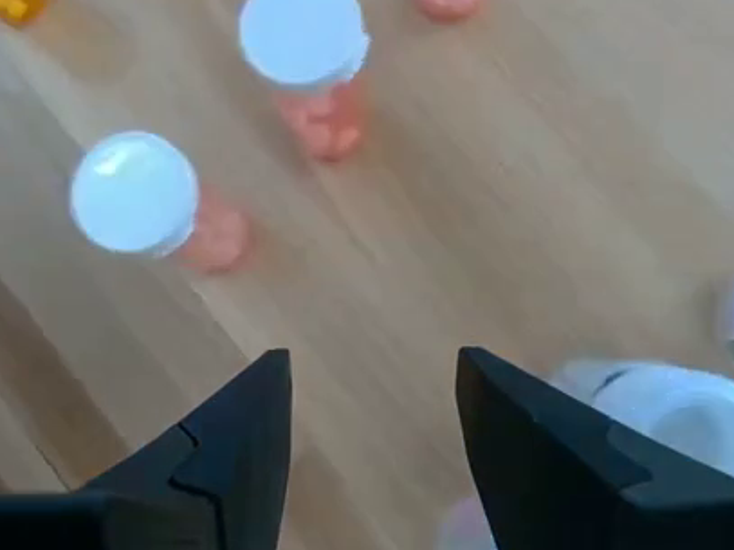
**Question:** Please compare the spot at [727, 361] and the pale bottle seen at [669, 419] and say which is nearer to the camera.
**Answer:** the pale bottle seen at [669, 419]

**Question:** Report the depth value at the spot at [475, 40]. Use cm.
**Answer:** 18.2 cm

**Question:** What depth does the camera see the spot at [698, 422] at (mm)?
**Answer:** 112 mm

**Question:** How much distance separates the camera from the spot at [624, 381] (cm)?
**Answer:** 12.0 cm

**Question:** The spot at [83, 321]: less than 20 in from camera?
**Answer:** yes

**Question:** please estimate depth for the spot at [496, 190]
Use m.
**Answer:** 0.177 m

